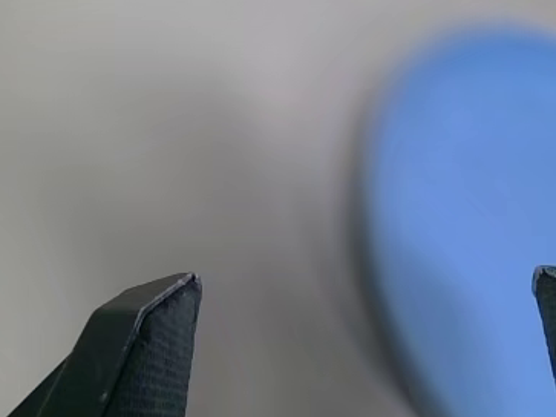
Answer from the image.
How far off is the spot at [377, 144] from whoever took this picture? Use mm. Estimated at 191 mm.
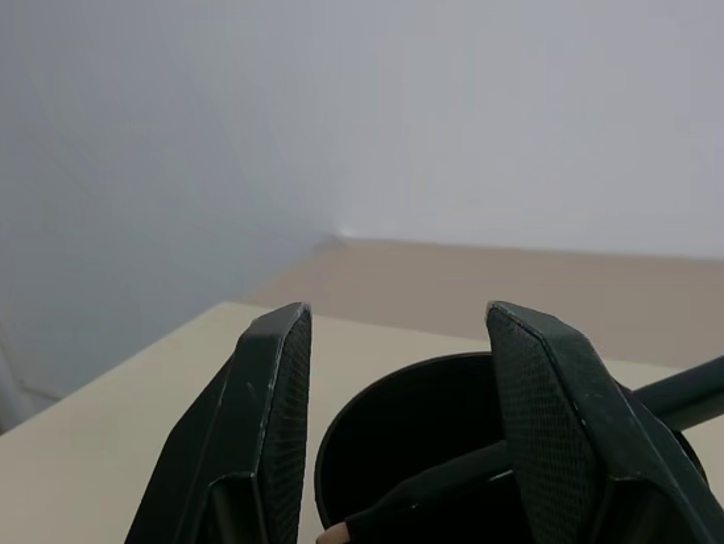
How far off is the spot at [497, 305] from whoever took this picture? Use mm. Estimated at 102 mm.
